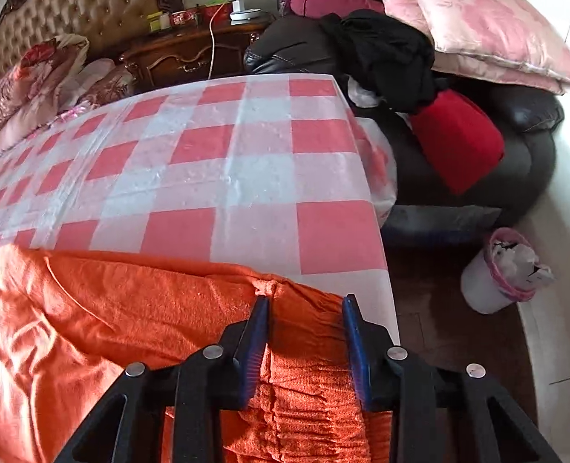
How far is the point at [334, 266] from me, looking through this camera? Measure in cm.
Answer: 15.7 centimetres.
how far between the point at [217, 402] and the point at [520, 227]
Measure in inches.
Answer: 39.6 inches.
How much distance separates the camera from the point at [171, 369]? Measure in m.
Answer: 0.072 metres.
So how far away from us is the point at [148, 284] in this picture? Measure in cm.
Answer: 13.4 centimetres.
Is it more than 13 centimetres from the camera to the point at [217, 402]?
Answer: No.
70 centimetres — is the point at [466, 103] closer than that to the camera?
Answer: Yes.
